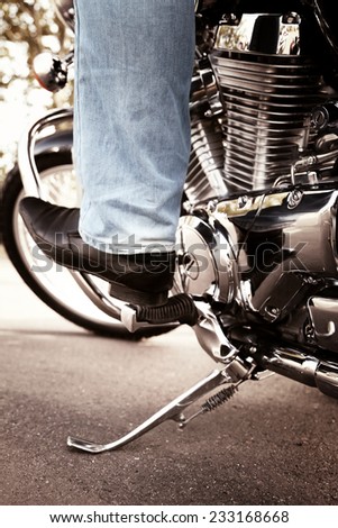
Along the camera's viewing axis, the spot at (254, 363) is 1.9m out.
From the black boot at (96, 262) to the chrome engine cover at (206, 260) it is 0.3m.
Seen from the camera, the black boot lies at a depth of 1.7m.
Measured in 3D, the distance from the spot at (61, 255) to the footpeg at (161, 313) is 0.2m.
